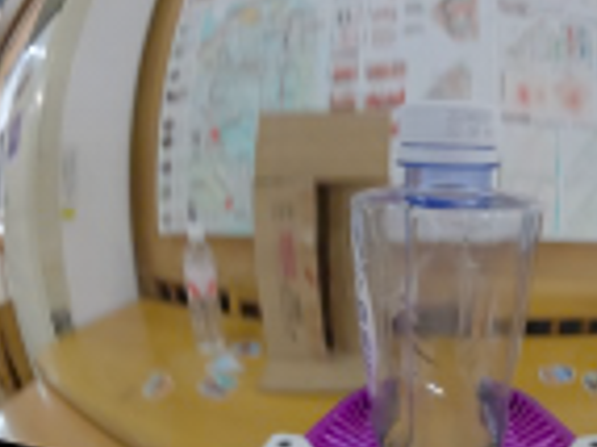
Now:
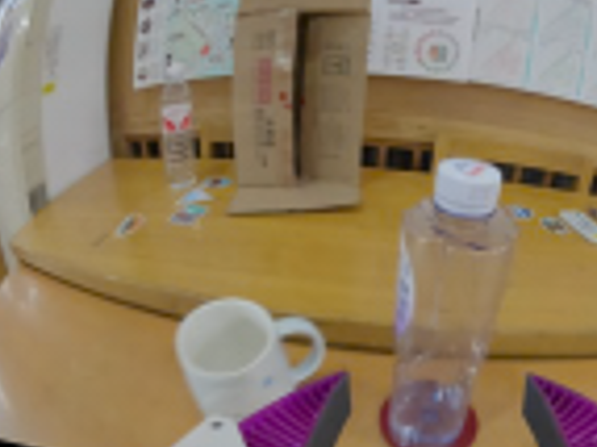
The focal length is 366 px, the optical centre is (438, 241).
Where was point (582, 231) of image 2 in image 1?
out of view
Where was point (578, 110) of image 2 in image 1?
out of view
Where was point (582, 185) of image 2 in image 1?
out of view
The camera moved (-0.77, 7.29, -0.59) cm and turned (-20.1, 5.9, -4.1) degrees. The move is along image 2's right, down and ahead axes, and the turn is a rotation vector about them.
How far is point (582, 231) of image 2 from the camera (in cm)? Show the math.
Same point in image 1: out of view, so can't triangulate
Depth ≈ 58.1 cm
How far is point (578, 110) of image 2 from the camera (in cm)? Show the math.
Same point in image 1: out of view, so can't triangulate
Depth ≈ 72.6 cm
